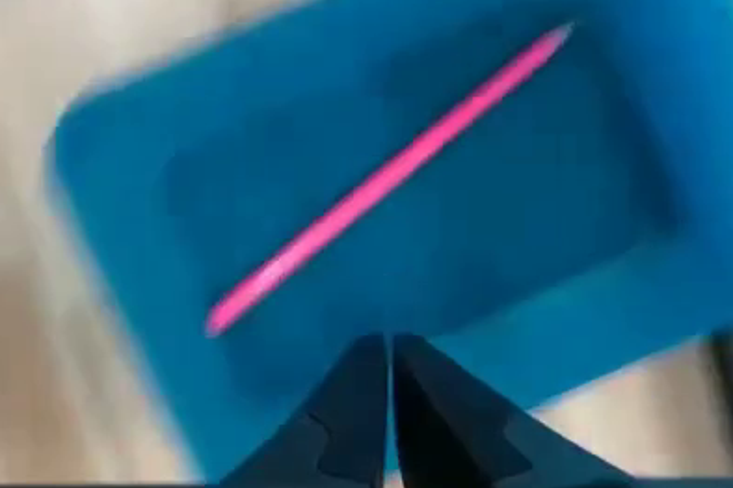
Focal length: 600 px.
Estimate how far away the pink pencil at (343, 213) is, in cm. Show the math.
Physical span: about 17.0 cm
Edges: (204, 329), (568, 28)
Span in pixels = sqrt((568 - 204)^2 + (329 - 28)^2) = 472 px
Distance from the camera = focal length * physical span / span in pixels = 600 * 17.0 / 472 = 21.6 cm
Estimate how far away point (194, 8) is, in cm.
21.1
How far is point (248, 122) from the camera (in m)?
0.21
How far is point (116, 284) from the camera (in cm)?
21.4
